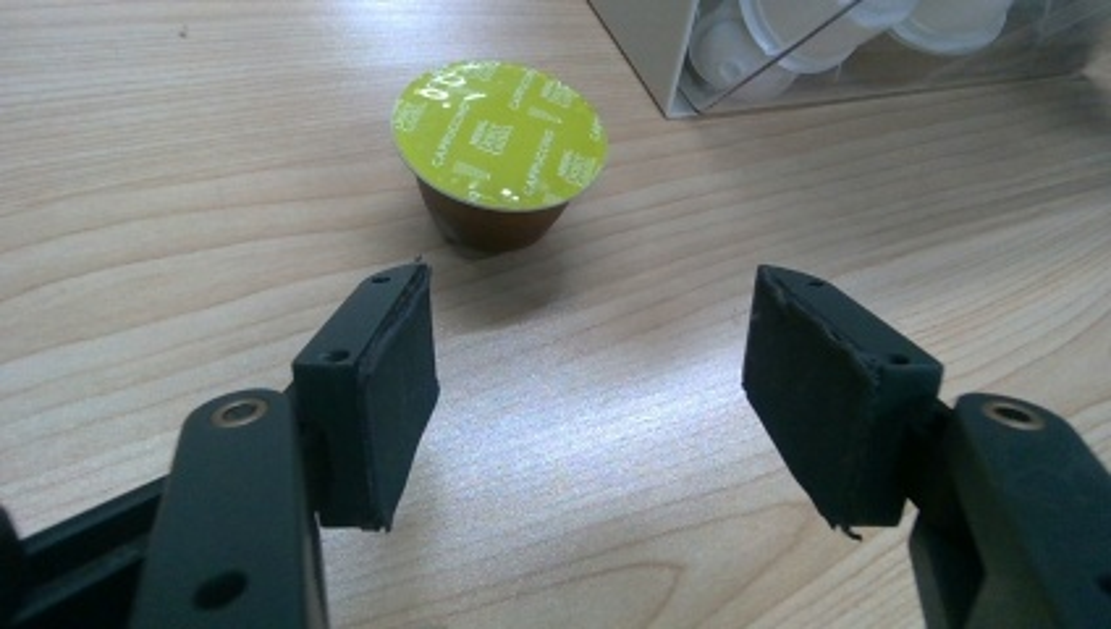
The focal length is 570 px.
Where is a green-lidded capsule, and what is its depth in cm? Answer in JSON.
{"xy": [499, 150], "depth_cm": 13.6}
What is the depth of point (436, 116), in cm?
13.7
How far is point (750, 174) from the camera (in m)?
0.204
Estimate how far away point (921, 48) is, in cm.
20.6
